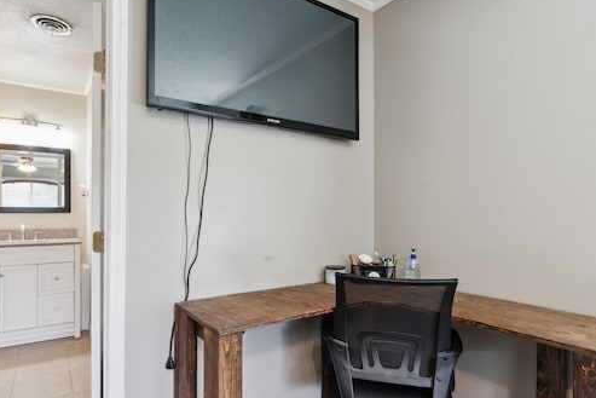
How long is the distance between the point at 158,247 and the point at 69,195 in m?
2.80

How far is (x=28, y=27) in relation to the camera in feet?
7.61

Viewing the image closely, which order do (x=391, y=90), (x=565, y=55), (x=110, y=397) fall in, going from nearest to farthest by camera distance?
(x=110, y=397) → (x=565, y=55) → (x=391, y=90)

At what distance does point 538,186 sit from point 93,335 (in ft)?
6.58

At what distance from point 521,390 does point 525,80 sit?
1.37 m

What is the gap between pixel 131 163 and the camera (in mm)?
1392

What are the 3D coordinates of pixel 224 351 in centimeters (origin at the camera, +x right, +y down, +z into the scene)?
(-25, 52, 116)

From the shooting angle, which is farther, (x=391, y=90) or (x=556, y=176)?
(x=391, y=90)

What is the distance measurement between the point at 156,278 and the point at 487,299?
152 centimetres

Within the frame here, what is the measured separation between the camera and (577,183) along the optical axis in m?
1.52

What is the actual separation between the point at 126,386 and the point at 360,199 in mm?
1608

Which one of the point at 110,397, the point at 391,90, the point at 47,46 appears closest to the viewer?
the point at 110,397

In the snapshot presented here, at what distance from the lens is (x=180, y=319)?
1439 mm

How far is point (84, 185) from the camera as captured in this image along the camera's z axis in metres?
3.61

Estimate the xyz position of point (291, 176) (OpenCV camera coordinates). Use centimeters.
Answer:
(-4, -13, 194)

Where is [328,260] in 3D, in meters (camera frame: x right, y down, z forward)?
(0.17, 0.37, 2.09)

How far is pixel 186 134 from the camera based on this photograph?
1.56m

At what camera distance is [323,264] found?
6.80 feet

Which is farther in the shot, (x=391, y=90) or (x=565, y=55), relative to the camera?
(x=391, y=90)

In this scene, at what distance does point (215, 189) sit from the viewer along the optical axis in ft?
5.41

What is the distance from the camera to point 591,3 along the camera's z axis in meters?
1.50

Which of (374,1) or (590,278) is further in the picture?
(374,1)

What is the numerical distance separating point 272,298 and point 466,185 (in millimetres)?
1125
